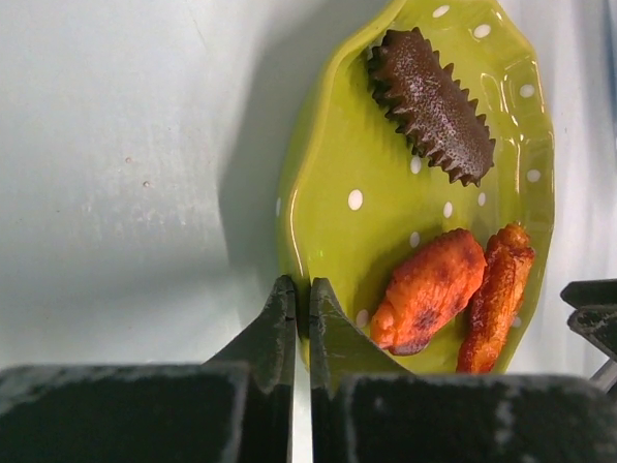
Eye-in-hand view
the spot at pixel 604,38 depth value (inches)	13.7
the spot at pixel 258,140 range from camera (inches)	5.7
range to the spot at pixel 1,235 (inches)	4.0
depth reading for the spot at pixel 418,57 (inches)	6.1
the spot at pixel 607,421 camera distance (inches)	1.3
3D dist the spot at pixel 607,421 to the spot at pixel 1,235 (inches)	4.6
